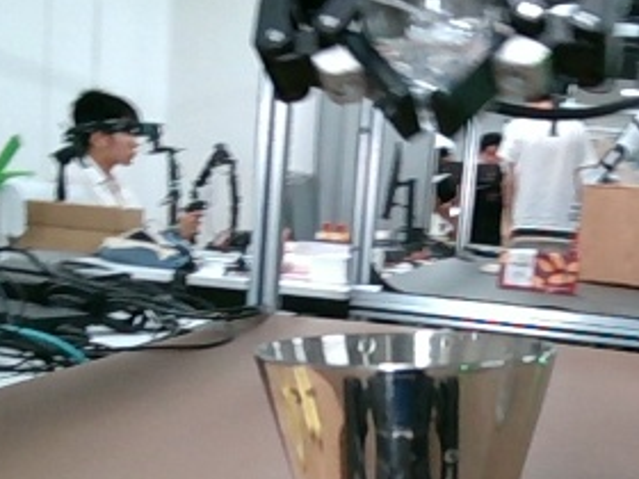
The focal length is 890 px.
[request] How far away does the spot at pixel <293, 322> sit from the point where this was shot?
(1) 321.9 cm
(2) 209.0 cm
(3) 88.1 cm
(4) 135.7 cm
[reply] 4
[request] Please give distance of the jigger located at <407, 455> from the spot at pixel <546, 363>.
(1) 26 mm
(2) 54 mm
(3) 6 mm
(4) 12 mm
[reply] 1
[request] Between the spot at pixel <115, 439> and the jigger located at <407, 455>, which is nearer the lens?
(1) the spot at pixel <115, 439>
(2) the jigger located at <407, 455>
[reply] 2
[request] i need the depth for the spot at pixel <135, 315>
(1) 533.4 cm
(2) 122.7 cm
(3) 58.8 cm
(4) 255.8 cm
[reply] 2
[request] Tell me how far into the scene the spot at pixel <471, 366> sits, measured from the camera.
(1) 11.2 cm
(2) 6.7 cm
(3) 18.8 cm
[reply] 1
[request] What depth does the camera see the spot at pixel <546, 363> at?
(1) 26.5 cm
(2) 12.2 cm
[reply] 2
